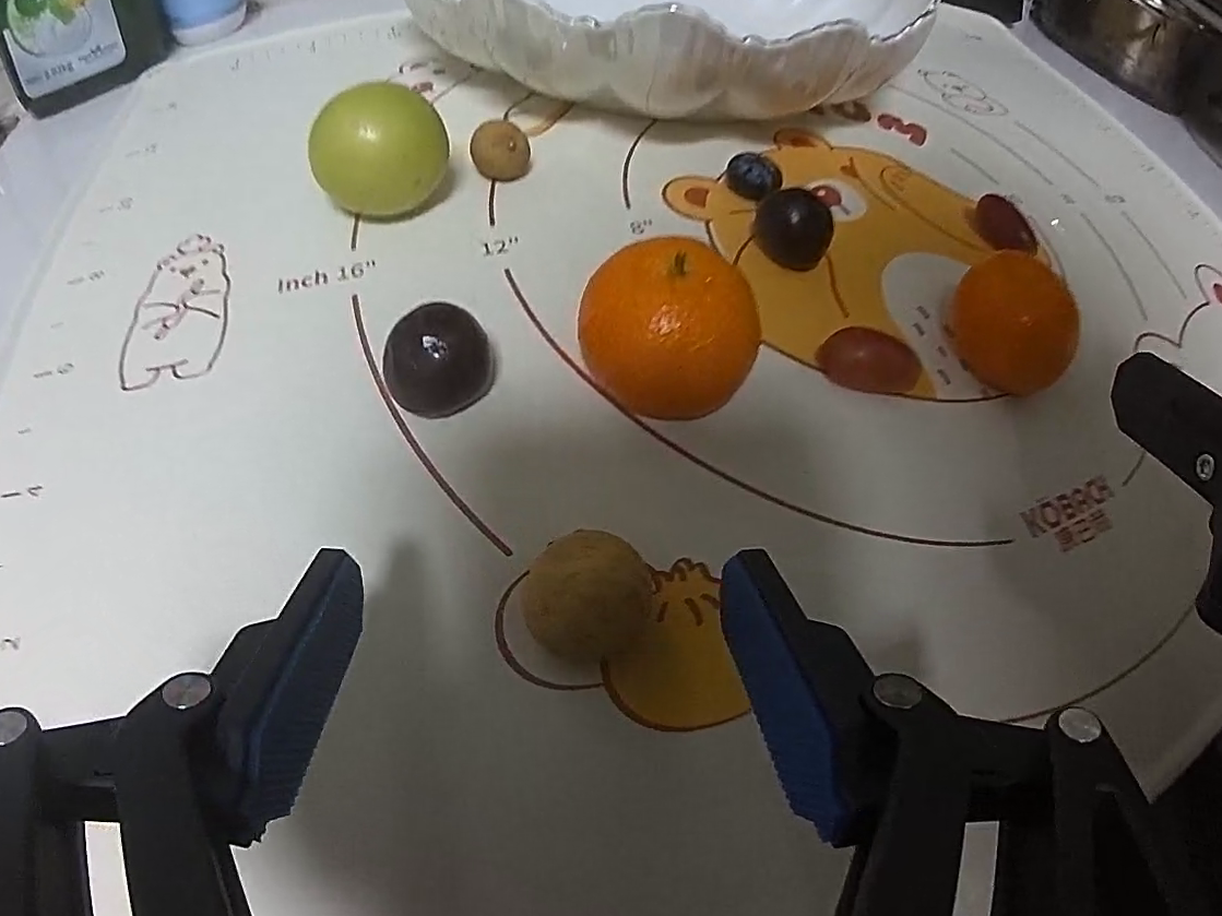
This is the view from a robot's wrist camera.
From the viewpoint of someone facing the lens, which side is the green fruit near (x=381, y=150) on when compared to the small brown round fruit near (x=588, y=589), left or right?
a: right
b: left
a
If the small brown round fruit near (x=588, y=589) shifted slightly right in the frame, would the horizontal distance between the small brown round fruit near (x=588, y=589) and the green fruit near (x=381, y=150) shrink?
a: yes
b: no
b
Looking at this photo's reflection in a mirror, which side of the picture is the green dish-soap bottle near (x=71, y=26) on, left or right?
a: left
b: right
b
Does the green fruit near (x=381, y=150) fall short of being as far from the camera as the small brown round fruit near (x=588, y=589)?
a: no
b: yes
a
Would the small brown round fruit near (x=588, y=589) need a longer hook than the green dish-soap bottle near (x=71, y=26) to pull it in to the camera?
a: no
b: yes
a
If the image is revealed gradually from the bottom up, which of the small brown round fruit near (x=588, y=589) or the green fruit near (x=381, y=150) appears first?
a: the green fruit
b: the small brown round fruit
b
